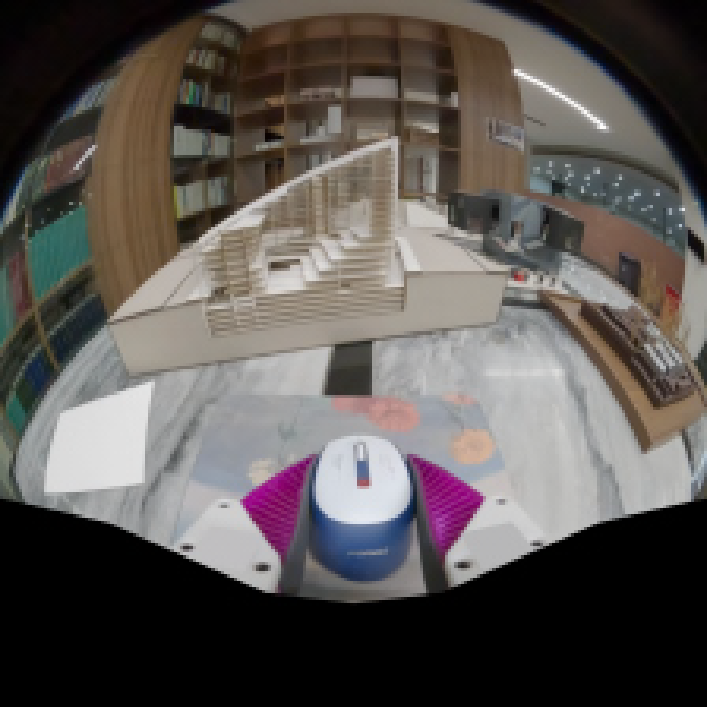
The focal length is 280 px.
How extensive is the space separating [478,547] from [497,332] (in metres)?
0.366

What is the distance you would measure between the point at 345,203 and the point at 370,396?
257 mm

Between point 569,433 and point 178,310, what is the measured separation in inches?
17.58

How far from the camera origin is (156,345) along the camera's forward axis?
0.274 m

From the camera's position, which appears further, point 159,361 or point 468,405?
point 159,361

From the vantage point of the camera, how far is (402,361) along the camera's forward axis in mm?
317

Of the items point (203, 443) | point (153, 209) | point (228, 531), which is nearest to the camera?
point (228, 531)

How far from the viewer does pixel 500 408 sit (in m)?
0.251

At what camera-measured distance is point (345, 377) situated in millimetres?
295

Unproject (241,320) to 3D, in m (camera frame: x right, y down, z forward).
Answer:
(-0.127, -0.037, 0.293)

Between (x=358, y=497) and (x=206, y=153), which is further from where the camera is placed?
(x=206, y=153)

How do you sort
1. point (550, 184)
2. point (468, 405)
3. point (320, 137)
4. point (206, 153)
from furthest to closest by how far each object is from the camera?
point (550, 184) → point (320, 137) → point (206, 153) → point (468, 405)

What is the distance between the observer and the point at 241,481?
0.610 feet

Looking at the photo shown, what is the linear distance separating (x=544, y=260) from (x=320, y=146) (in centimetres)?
250.0

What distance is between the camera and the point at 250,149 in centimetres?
227.8

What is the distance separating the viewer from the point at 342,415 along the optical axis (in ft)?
0.817

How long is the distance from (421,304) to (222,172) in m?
2.826

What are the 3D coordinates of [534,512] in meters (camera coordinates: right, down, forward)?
(0.143, 0.126, 0.152)

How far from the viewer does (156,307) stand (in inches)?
9.95

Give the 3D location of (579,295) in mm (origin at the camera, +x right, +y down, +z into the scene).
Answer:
(629, -161, 561)

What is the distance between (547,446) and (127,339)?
482 millimetres

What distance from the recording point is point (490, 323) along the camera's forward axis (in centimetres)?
39.4
